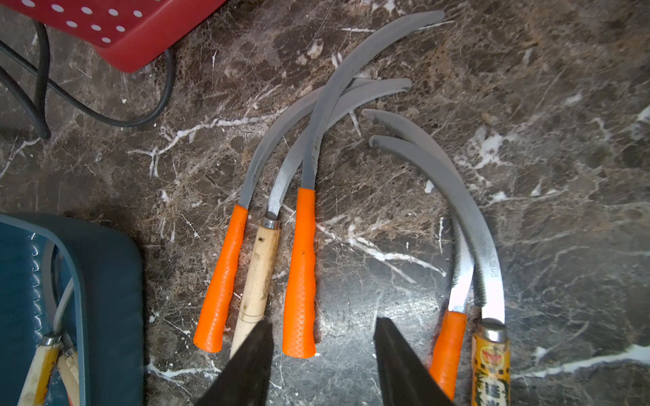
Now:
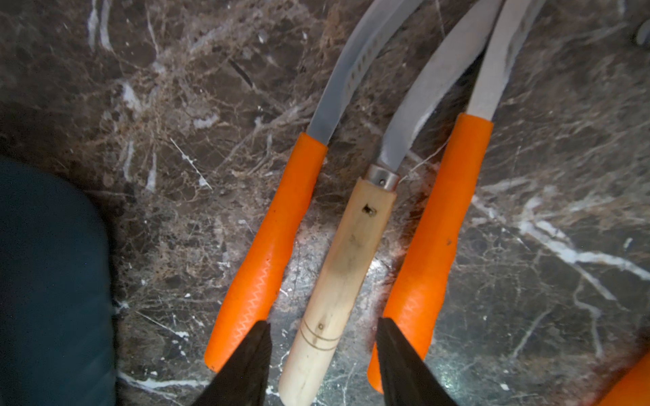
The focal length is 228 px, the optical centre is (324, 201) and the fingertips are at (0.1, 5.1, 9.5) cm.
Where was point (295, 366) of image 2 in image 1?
[235, 334]
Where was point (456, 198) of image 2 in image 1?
[303, 229]
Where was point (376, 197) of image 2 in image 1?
[263, 232]
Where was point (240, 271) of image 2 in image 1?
[211, 282]
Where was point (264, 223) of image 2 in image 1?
[221, 253]
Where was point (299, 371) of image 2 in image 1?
[237, 338]
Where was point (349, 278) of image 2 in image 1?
[255, 277]
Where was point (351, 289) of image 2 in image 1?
[257, 283]
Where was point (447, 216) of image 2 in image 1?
[299, 239]
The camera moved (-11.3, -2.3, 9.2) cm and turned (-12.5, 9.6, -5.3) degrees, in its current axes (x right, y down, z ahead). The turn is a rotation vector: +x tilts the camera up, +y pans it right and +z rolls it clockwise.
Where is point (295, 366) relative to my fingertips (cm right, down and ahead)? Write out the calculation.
Same point in image 1: (235, 334)
Lens distortion: small
Corrected for the turn = (235, 334) rotated by (12.5, -9.6, 5.3) degrees = (189, 272)
Parallax in x = 189 − 295 = -106 px
Pixels from centre = 189 − 324 = -135 px
Depth = (focal length × move right − pixels from centre × move ahead) / parallax = (228 × (-11.3) − (-135) × 9.2) / (-106) = (-2576.4 − (-1242)) / (-106) = -1334.4 / (-106) = 12.6 cm
Right of the camera ≈ -1.6 cm
Down from the camera ≈ 8.5 cm
Offset = (right, down, depth) − fingertips = (-1.6, 8.5, 12.6) − (0.1, 5.1, 9.5) = (-1.7, 3.4, 3.1) cm
Between the fingers? no
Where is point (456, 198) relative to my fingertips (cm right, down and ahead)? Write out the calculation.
Same point in image 1: (303, 229)
Lens distortion: small
Corrected for the turn = (303, 229) rotated by (12.5, -9.6, 5.3) degrees = (263, 175)
Parallax in x = 263 − 456 = -193 px
Pixels from centre = 263 − 324 = -61 px
Depth = (focal length × move right − pixels from centre × move ahead) / parallax = (228 × (-11.3) − (-61) × 9.2) / (-193) = (-2576.4 − (-561.2)) / (-193) = -2015.2 / (-193) = 10.4 cm
Right of the camera = (x − centre x) × depth / focal length = (456 − 324) × 10.4 / 228 = 6.0 cm
Down from the camera = (y − centre y) × depth / focal length = (198 − 201) × 10.4 / 228 = -0.1 cm
Offset = (right, down, depth) − fingertips = (6.0, -0.1, 10.4) − (0.1, 5.1, 9.5) = (5.9, -5.2, 0.9) cm
Between the fingers? no
